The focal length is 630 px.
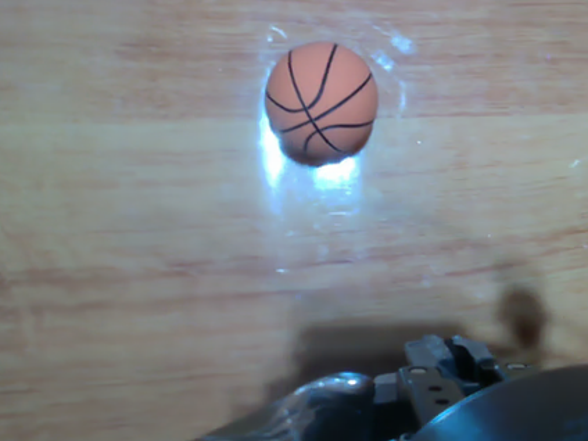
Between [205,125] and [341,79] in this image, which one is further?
[205,125]

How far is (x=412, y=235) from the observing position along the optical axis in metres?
0.363

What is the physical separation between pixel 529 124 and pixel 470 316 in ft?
0.388

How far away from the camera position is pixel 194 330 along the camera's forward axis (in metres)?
0.367

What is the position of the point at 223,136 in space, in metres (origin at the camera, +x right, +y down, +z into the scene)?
(-0.040, -0.049, 0.367)

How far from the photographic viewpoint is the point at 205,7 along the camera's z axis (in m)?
0.368

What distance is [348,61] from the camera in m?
0.314

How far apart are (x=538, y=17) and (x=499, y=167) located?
91mm

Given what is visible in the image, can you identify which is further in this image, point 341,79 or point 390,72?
point 390,72

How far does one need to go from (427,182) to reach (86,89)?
204mm

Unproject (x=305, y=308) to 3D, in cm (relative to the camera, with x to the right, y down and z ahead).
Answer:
(0.7, 5.1, 36.5)

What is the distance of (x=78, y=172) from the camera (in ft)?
1.212

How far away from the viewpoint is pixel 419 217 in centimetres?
36.3

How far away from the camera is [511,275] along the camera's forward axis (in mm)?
361

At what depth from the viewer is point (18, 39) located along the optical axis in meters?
0.371

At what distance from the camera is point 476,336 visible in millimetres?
362

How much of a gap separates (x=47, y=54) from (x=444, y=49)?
0.228m

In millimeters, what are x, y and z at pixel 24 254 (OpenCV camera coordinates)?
(-153, 19, 370)

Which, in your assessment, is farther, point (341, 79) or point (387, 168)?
point (387, 168)

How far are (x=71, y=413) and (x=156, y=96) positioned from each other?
0.614 ft

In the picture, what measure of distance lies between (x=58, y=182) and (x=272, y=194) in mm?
122
